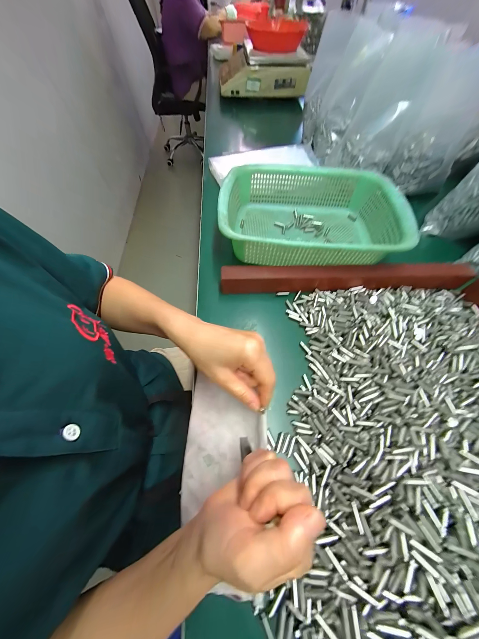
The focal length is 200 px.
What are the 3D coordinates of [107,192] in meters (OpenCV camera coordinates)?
(-0.848, -0.816, 1.313)

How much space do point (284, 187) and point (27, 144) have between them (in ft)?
5.235

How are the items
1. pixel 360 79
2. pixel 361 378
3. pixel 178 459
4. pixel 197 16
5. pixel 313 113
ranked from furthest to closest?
pixel 197 16, pixel 313 113, pixel 360 79, pixel 178 459, pixel 361 378

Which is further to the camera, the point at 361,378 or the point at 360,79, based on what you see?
the point at 360,79

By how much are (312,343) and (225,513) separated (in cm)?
21.2

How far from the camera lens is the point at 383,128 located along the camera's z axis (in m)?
0.408

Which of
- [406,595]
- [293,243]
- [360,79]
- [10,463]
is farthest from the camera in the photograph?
[360,79]

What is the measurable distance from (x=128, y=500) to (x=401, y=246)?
0.458 meters

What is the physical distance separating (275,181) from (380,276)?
0.274 m

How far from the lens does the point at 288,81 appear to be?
29.36 inches

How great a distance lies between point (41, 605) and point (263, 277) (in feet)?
1.105

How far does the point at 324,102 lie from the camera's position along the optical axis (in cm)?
53.7

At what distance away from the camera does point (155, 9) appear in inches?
53.68

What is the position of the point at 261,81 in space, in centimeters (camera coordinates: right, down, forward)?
(7.9, -84.6, 72.6)

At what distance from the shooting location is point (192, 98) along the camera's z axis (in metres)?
1.686

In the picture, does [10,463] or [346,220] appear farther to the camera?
[346,220]

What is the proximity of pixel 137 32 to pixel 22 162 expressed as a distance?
3.404 ft

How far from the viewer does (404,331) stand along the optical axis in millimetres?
269

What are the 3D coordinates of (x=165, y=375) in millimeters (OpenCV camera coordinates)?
(-148, 111, 407)

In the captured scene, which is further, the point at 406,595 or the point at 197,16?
the point at 197,16

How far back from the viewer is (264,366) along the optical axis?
194 millimetres

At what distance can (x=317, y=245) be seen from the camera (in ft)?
0.931

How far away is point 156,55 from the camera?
1.551 m
